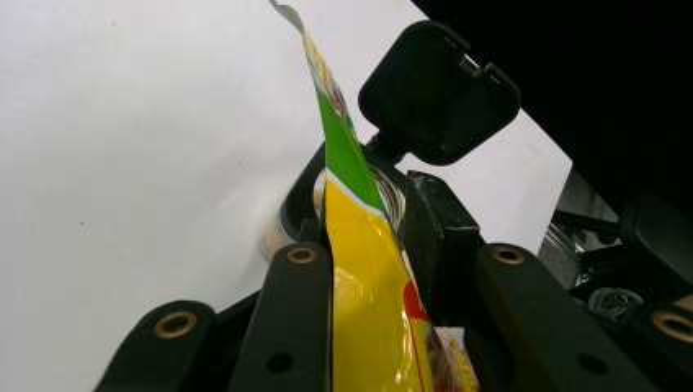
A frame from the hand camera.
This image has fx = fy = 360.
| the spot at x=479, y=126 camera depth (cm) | 19.4 |
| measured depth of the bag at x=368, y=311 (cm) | 7.7 |
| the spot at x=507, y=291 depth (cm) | 6.5 |
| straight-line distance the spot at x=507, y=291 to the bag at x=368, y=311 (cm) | 2.9 |
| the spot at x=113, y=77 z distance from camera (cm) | 25.8 |
